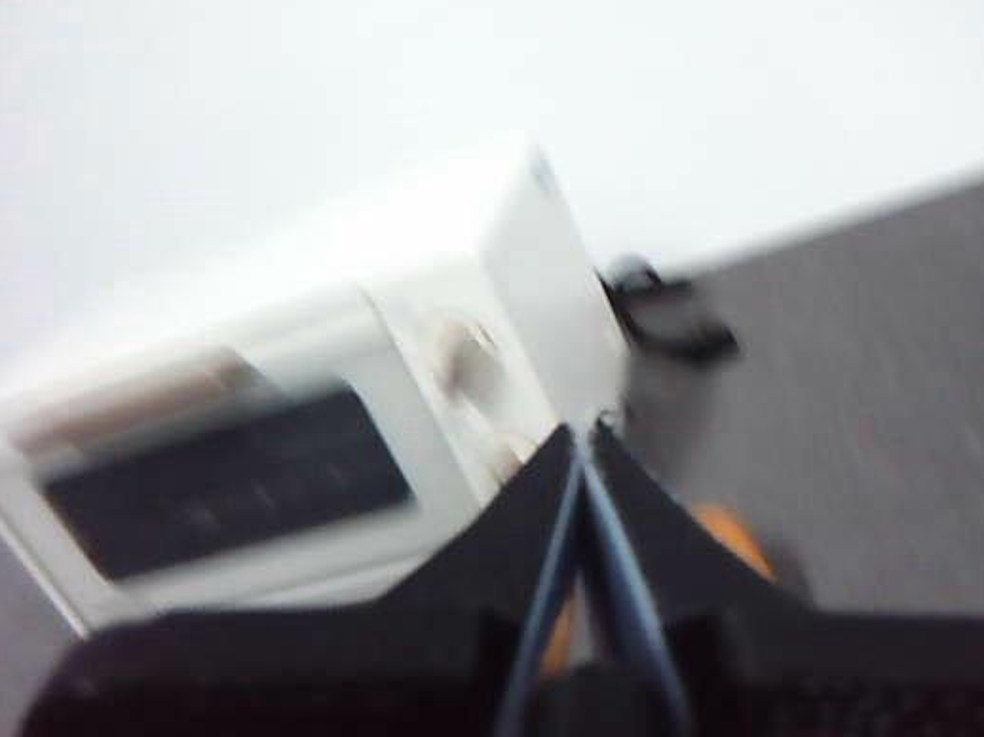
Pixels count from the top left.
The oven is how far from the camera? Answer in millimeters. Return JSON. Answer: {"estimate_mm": 480}
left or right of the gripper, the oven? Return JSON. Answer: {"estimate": "left"}
